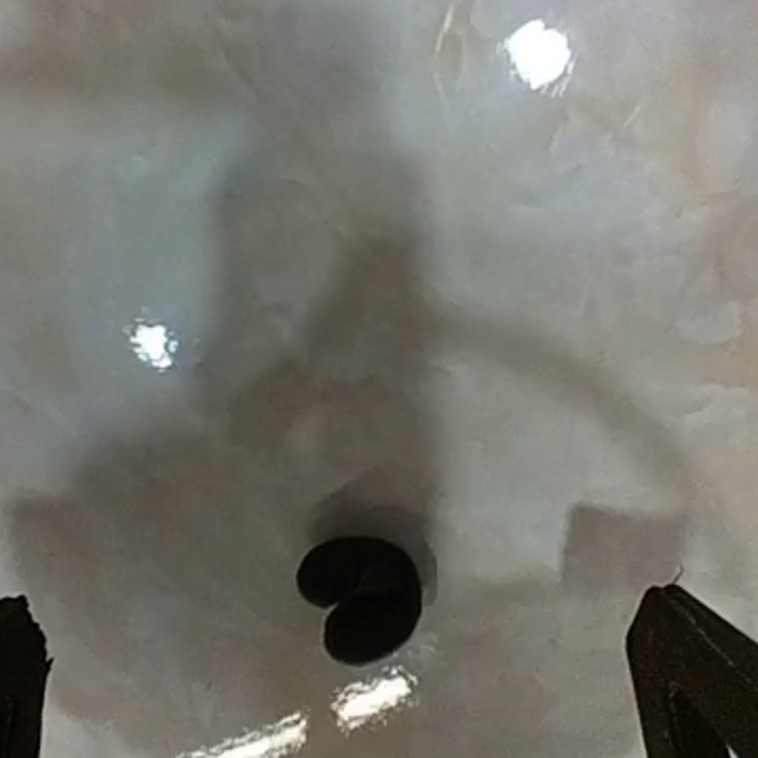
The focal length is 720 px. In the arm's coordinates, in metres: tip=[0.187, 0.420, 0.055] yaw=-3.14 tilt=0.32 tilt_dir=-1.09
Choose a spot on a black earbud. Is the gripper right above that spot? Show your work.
Black earbud: pixel (357, 577)
Spot straight below the gripper: (370, 514)
Gap right in the image ≈ -0.002 m
Gap up in the image ≈ -0.010 m
Image right, in the arm's axes = (cos(yaw), sin(yaw)) = (cos(-3.14), sin(-3.14)) = (-1.000, -0.002)
Image up, in the arm's axes = (-sin(yaw), cos(yaw)) = (0.002, -1.000)
Move = gap right × image right + gap up × image up = -0.002 × (-1.000, -0.002) + (-0.010) × (0.002, -1.000) = (0.002, 0.010) m
Target = tip + move = (0.187, 0.420) + (0.002, 0.010) = (0.189, 0.430) m
Length of the move = √(0.002² + 0.010²) = 0.010 m
Lined up (within 0.02 m)? 0.010 < 0.02, so yes
